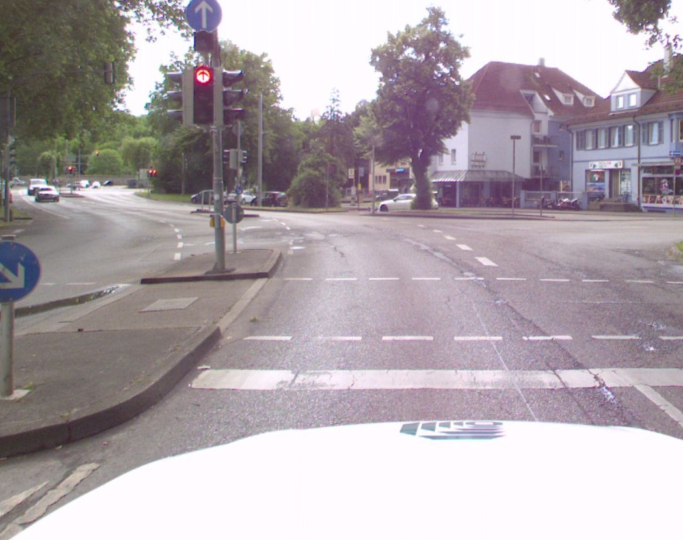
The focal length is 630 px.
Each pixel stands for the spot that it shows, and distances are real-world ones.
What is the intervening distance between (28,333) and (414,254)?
8.41 m

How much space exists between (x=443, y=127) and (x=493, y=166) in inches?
733

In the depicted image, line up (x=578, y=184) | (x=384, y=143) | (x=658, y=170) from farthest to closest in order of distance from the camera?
(x=578, y=184) → (x=658, y=170) → (x=384, y=143)

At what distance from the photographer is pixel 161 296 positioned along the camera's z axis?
9526 millimetres

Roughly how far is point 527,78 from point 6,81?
146 feet

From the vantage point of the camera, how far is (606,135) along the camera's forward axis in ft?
153

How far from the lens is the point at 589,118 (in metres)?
48.2

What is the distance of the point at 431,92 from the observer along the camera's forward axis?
35.6 metres

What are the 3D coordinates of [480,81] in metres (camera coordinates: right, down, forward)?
(13.41, -17.64, 57.02)

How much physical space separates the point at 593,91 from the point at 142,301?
203 feet

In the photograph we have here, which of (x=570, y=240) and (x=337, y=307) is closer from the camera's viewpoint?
(x=337, y=307)

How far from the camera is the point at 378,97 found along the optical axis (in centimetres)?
3715

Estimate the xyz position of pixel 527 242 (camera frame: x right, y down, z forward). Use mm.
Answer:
(5273, -742, 17059)

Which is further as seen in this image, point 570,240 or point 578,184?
point 578,184

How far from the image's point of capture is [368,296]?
8.90m

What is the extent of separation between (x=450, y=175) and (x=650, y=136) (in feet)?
63.1

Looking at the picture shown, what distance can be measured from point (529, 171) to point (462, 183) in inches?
278

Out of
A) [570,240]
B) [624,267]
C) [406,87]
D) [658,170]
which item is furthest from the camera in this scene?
[658,170]

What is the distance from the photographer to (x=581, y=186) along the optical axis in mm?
50402

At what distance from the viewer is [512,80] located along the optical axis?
5840 cm

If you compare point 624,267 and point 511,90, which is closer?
point 624,267

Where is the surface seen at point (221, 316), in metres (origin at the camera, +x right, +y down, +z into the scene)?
(-1.29, 0.49, 7.65)

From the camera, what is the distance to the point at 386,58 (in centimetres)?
3524
